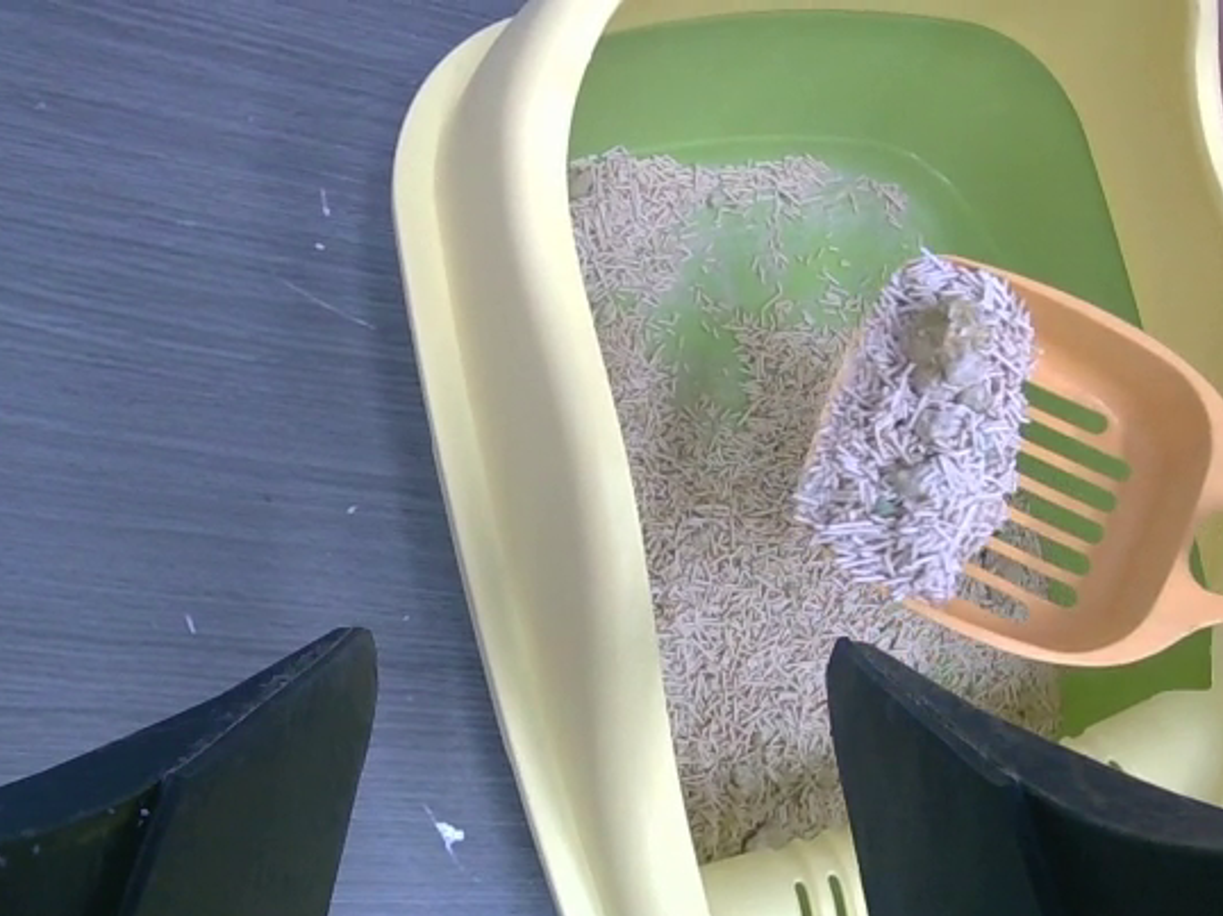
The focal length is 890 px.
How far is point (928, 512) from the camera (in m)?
0.241
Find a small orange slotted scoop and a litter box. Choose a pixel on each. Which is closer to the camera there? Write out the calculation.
Small orange slotted scoop: pixel (1135, 455), depth ≈ 25.7 cm
Litter box: pixel (1053, 135), depth ≈ 33.1 cm
Comparison: 25.7 < 33.1
Answer: small orange slotted scoop
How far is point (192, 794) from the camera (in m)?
0.082
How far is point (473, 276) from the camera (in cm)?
23.6
